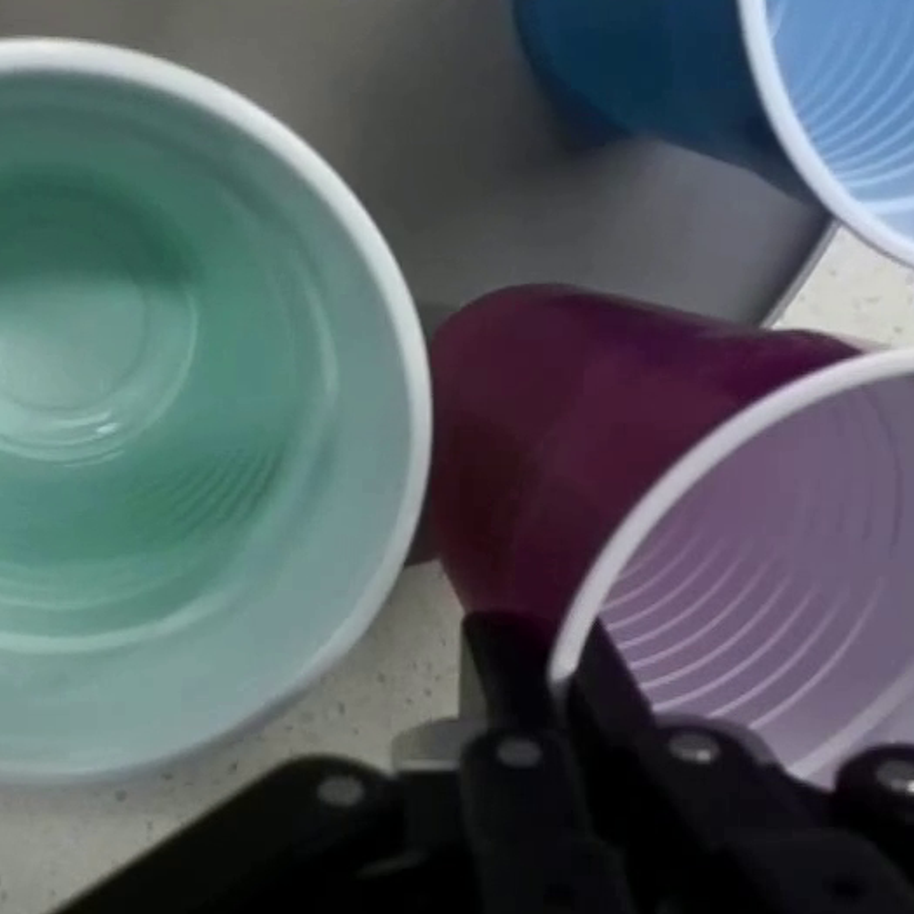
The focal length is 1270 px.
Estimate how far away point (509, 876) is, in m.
0.099
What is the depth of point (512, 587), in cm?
17.7
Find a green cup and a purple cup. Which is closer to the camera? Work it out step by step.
Green cup: pixel (49, 396), depth ≈ 26.8 cm
Purple cup: pixel (845, 521), depth ≈ 20.9 cm
Depths: 20.9 < 26.8
Closer: purple cup
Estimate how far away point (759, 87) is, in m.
0.152
